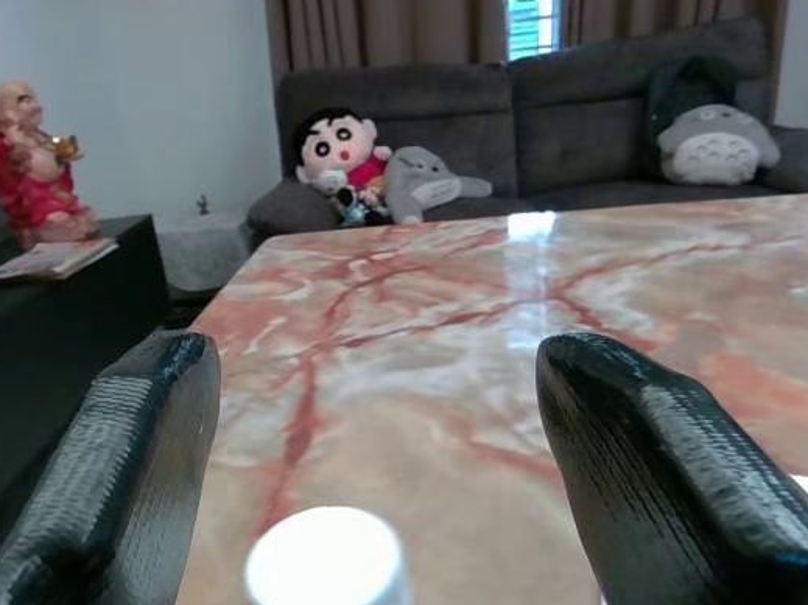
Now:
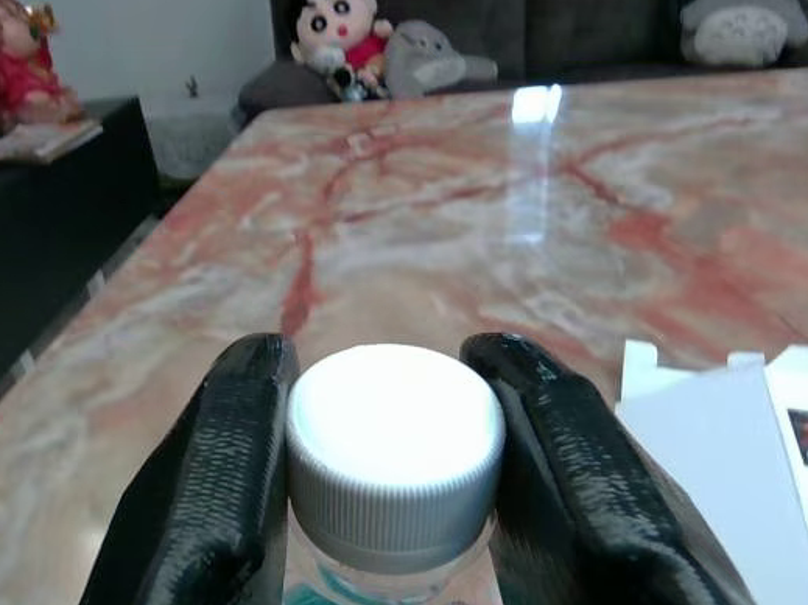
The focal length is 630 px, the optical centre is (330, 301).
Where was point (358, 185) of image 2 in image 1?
[359, 310]
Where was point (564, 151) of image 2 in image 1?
[550, 276]
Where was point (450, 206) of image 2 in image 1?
[445, 330]
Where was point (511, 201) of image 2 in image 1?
[502, 326]
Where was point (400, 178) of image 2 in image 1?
[398, 303]
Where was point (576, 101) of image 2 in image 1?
[561, 228]
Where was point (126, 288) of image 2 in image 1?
hidden
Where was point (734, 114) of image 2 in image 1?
[707, 240]
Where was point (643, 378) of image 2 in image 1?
hidden
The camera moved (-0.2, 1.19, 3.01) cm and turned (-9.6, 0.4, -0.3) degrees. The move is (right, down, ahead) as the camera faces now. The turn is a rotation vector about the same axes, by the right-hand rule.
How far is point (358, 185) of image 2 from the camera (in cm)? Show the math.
In image 1: (359, 310)
Lens distortion: small
Corrected for the turn = (359, 310) rotated by (9.6, -0.4, 0.3) degrees = (355, 204)
Disparity in y = 204 - 185 = 19 px
Pixels from centre = 204 - 301 = -97 px
Depth = (focal length × move down - pixels from centre × move ahead) / disparity = (630 × 1.19 - (-97) × 3.01) / 19 = (749.7 - (-291.97)) / 19 = 1041.67 / 19 = 54.8 cm
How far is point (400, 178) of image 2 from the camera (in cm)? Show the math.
In image 1: (398, 303)
Lens distortion: small
Corrected for the turn = (398, 303) rotated by (9.6, -0.4, 0.3) degrees = (395, 197)
Disparity in y = 197 - 178 = 19 px
Pixels from centre = 197 - 301 = -104 px
Depth = (focal length × move down - pixels from centre × move ahead) / disparity = (630 × 1.19 - (-104) × 3.01) / 19 = (749.7 - (-313.04)) / 19 = 1062.74 / 19 = 55.9 cm
